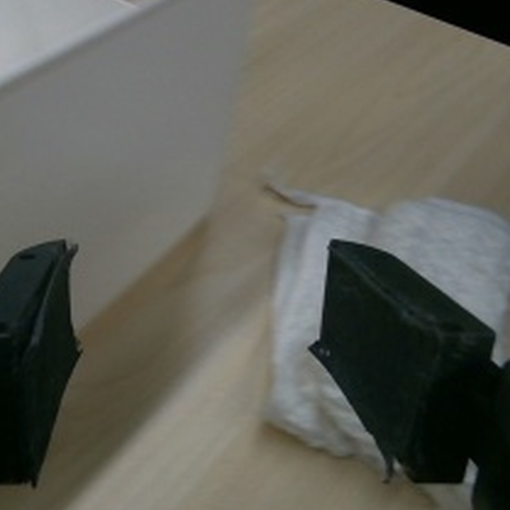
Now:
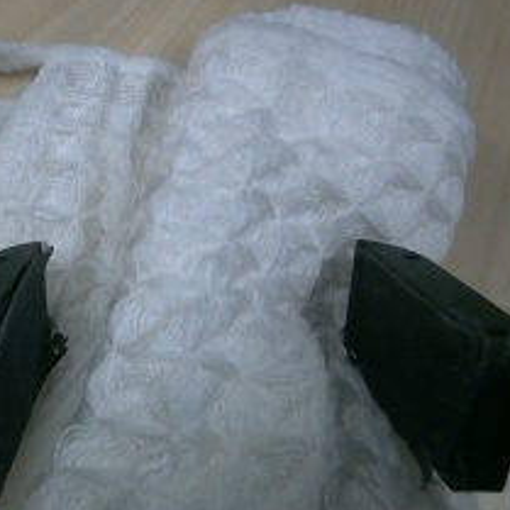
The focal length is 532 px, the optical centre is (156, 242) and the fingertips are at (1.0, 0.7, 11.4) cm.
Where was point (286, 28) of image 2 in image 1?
[428, 203]
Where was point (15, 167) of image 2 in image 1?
[313, 246]
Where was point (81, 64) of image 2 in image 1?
[338, 206]
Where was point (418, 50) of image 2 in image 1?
[488, 216]
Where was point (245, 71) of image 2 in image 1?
[409, 216]
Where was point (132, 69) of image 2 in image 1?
[360, 212]
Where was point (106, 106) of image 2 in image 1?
[353, 226]
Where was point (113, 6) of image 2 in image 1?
[353, 183]
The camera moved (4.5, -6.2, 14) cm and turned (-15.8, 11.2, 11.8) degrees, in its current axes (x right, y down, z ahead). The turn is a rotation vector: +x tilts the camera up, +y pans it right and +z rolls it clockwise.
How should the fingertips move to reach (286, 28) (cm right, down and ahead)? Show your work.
Match in image 1: (428, 203)
Lens distortion: too large to triangulate
Depth: about 11.3 cm
Right of the camera = (x - centre x) * depth / focal length = (286 - 156) * 11.3 / 532 = 2.8 cm
Down from the camera = (y - centre y) * depth / focal length = (28 - 242) * 11.3 / 532 = -4.5 cm
Offset = (right, down, depth) - fingertips = (2.8, -4.5, 11.3) - (1.0, 0.7, 11.4) = (1.8, -5.2, -0.1) cm
If I closed now, would that point be between the fingertips? no
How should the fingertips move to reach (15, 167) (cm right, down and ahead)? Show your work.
Match in image 1: (313, 246)
Lens distortion: small
Corrected for the turn = (313, 246) rotated by (15.8, -11.2, -11.8) degrees = (191, 77)
Disparity in x = 191 - 15 = 176 px
Pixels from centre = 191 - 156 = 35 px
Depth = (focal length * move right - pixels from centre * move ahead) / disparity = (532 * 4.5 - 35 * 14) / 176 = (2394 - 490) / 176 = 1904 / 176 = 10.8 cm
Right of the camera = (x - centre x) * depth / focal length = (15 - 156) * 10.8 / 532 = -2.9 cm
Down from the camera = (y - centre y) * depth / focal length = (167 - 242) * 10.8 / 532 = -1.5 cm
Offset = (right, down, depth) - fingertips = (-2.9, -1.5, 10.8) - (1.0, 0.7, 11.4) = (-3.9, -2.2, -0.6) cm
If I closed now, would that point be between the fingertips? no
